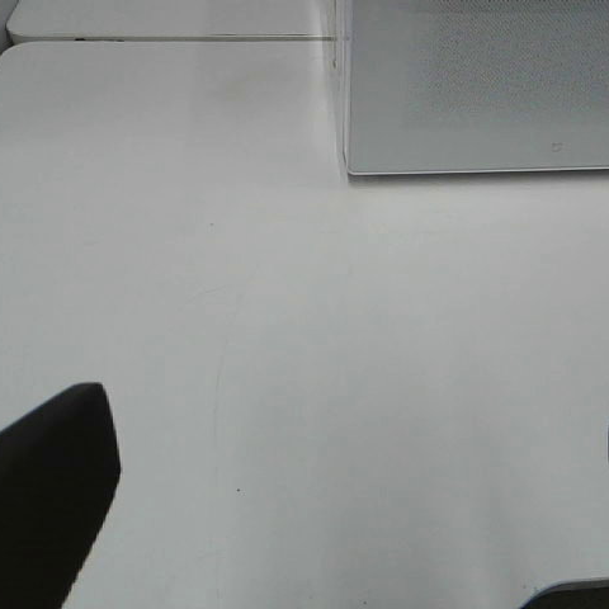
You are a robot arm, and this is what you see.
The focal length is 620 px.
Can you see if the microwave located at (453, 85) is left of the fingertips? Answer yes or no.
No.
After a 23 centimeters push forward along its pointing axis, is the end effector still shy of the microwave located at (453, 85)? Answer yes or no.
Yes.
